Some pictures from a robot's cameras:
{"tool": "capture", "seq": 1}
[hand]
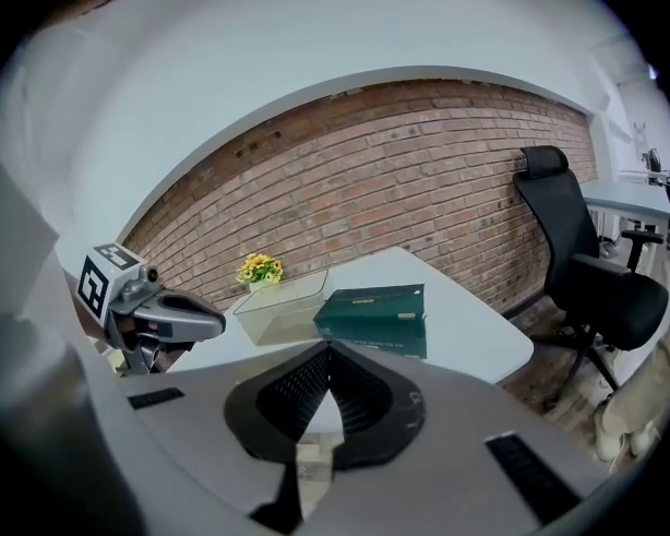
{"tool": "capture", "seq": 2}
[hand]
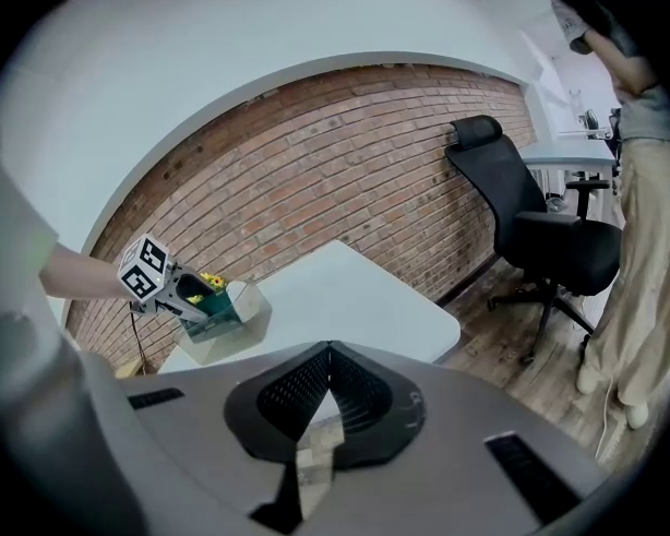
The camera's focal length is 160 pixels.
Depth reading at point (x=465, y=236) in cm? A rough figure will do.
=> 87
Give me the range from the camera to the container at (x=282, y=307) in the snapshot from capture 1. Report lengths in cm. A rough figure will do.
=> 30
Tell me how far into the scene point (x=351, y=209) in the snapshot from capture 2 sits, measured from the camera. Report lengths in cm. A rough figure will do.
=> 68
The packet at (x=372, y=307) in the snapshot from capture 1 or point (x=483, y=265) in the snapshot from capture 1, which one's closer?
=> packet at (x=372, y=307) in the snapshot from capture 1
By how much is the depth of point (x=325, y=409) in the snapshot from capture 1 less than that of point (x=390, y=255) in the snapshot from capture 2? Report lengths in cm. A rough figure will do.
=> 62
